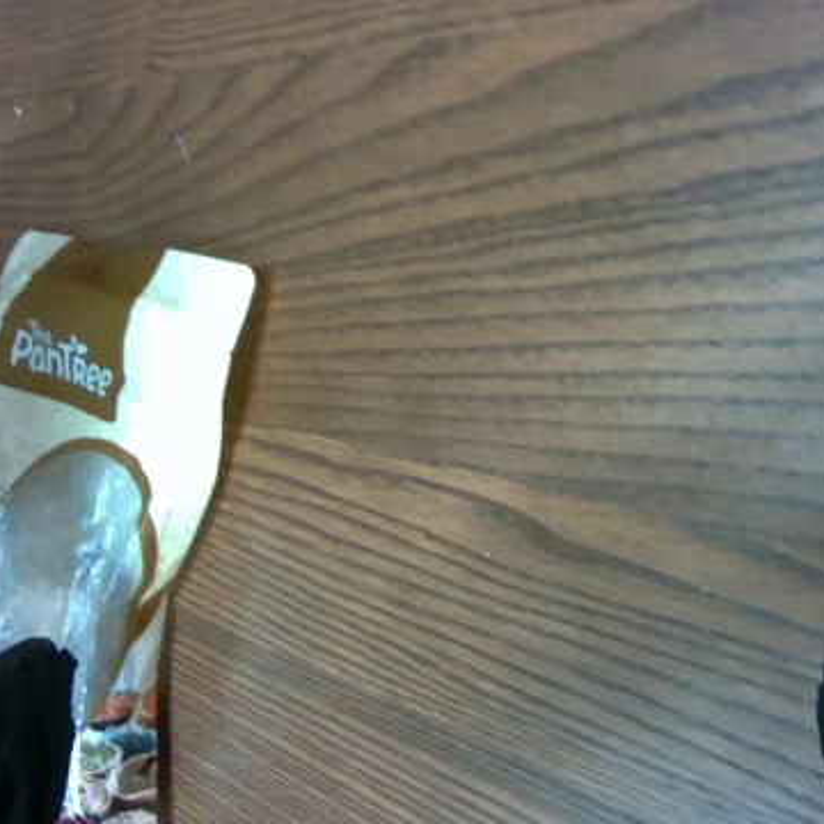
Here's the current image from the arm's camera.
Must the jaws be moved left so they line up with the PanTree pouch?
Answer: Yes
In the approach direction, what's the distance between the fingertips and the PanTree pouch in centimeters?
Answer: The PanTree pouch: 16.2 cm.
